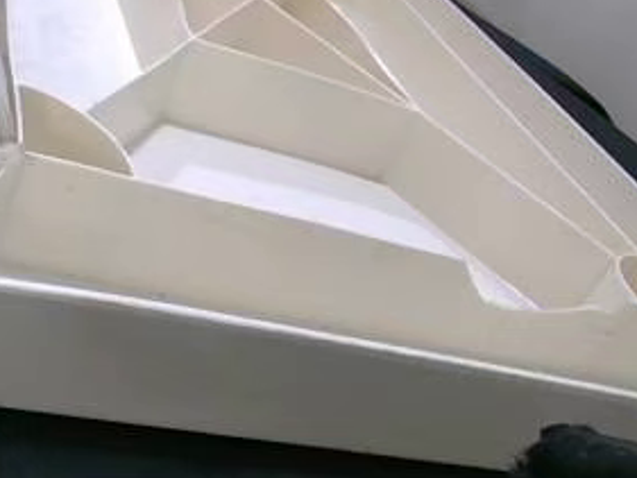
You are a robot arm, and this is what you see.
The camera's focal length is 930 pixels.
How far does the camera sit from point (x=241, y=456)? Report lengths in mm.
Somewhere near 221 mm.

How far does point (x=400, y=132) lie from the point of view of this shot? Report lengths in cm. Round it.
That's 38 cm.

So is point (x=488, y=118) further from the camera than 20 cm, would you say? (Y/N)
Y.

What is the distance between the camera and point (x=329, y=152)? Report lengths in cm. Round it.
About 37 cm.

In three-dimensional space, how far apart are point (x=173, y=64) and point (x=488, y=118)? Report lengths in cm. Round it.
Looks like 16 cm.

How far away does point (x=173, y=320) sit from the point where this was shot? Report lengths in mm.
Roughly 173 mm from the viewpoint.

